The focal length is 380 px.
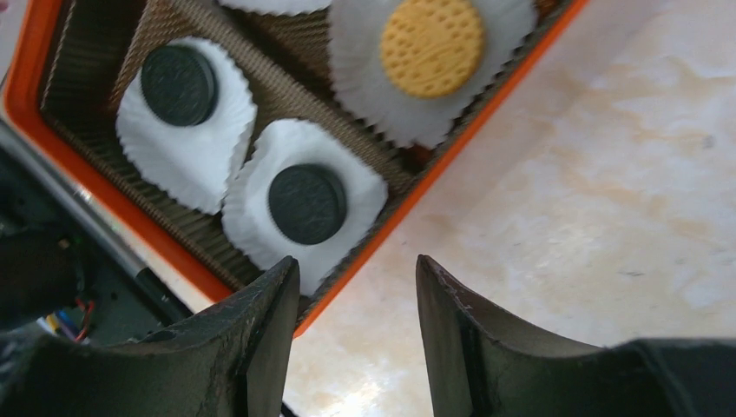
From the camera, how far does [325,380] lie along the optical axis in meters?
0.26

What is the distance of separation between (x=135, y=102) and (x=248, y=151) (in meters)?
0.08

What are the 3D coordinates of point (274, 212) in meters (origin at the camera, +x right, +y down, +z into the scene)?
(-0.054, 0.001, 0.216)

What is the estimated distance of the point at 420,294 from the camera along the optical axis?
14.0cm

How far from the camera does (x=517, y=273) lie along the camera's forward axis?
7.99 inches

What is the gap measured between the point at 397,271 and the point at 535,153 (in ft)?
0.33

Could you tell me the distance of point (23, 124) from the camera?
19.6 centimetres

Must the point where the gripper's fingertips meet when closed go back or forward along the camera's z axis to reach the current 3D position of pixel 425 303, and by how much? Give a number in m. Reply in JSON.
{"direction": "back", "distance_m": 0.022}

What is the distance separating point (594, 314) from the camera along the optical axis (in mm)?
197

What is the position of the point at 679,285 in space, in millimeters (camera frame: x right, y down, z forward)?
(153, 37, 182)

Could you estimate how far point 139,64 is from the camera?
0.23 meters

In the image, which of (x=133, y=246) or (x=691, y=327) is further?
(x=133, y=246)

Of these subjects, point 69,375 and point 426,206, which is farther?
point 426,206

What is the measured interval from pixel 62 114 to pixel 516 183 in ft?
0.83

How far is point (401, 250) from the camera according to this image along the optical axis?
0.22 meters

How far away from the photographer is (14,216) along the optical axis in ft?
0.95

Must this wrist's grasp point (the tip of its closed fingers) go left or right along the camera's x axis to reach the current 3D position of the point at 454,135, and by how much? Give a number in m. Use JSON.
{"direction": "right", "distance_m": 0.038}

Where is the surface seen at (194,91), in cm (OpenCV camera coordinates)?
(-9.8, -6.7, 21.1)

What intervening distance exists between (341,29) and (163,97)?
4.60 inches

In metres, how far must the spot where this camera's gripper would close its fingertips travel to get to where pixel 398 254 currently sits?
0.07

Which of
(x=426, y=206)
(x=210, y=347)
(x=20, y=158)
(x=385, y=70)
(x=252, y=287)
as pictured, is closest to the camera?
(x=210, y=347)

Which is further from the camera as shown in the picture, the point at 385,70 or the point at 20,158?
the point at 20,158

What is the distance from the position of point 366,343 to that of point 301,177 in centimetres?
11.5

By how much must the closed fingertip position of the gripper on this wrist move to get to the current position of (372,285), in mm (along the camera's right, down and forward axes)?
(7, 25, 80)

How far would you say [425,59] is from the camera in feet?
0.57

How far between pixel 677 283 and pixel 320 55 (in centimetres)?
21.0

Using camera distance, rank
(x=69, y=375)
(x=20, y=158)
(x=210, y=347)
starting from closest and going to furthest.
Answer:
(x=69, y=375) < (x=210, y=347) < (x=20, y=158)
